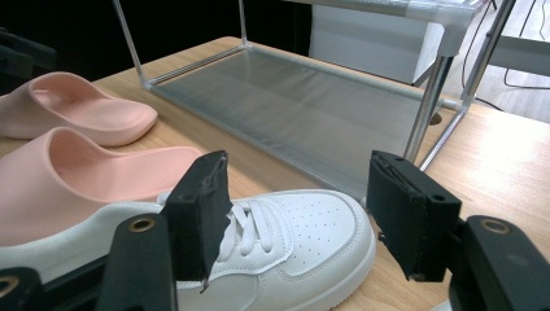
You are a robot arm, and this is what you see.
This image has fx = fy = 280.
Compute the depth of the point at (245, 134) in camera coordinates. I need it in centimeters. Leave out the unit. 39.8
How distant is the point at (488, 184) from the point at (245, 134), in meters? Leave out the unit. 0.297
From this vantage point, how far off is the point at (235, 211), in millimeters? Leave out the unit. 200
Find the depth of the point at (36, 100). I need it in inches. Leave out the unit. 14.9
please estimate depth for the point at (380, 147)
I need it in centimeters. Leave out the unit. 36.3
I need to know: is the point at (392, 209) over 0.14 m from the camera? No.
